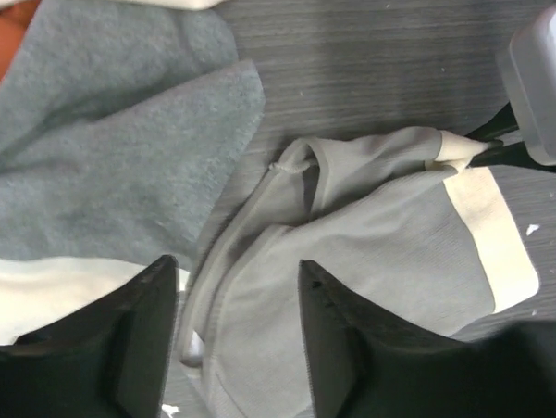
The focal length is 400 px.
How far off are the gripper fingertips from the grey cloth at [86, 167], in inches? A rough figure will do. 4
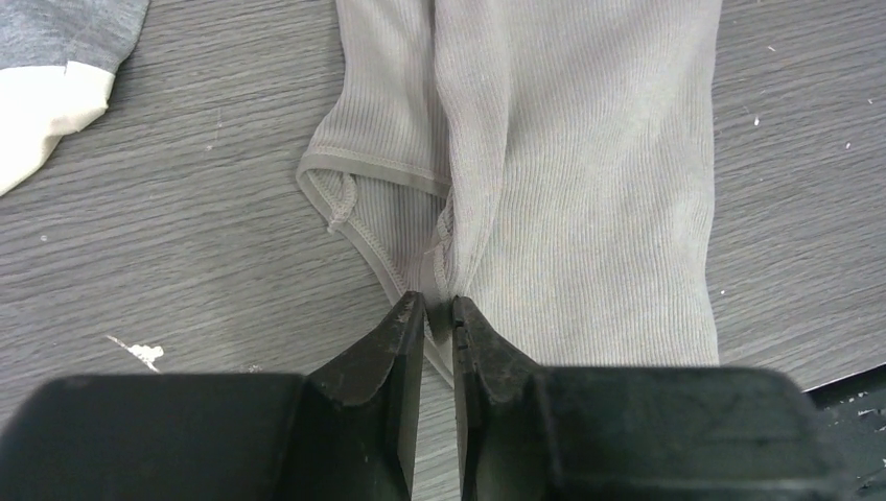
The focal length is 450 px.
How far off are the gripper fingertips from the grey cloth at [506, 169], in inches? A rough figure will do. 2
